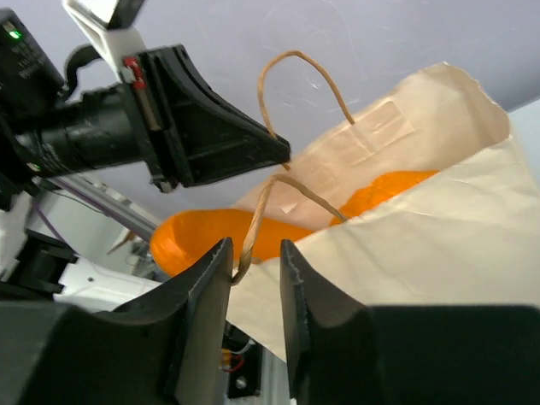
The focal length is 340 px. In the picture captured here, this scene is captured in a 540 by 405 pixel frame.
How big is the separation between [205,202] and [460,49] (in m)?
0.577

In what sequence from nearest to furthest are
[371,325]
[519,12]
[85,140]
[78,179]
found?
[371,325] < [85,140] < [519,12] < [78,179]

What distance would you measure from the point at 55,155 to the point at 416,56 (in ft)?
1.671

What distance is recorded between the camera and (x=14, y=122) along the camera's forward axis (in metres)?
0.237

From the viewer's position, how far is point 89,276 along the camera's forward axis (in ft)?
1.595

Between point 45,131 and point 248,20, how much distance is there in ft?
1.161

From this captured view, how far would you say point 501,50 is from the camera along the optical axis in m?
0.506

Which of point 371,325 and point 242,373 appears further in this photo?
point 242,373

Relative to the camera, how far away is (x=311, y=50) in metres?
0.518

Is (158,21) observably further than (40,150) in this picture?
Yes

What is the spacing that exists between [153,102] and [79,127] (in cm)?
5.9

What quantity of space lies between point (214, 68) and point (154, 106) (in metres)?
0.353

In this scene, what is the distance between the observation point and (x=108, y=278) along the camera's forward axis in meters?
0.497

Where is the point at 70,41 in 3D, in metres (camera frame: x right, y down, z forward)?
(-0.317, -0.256, 0.530)

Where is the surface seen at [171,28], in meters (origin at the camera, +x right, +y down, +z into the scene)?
(-0.148, -0.261, 0.503)

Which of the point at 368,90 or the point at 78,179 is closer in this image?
the point at 368,90

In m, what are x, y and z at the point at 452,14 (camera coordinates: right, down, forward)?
(0.258, -0.266, 0.473)

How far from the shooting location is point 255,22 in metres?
0.491

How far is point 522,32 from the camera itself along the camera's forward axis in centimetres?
48.6

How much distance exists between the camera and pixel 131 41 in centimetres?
23.3

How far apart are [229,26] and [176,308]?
1.678ft

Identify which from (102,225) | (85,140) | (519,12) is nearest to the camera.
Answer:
(85,140)

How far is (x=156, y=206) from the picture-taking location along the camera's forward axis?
81.8 cm
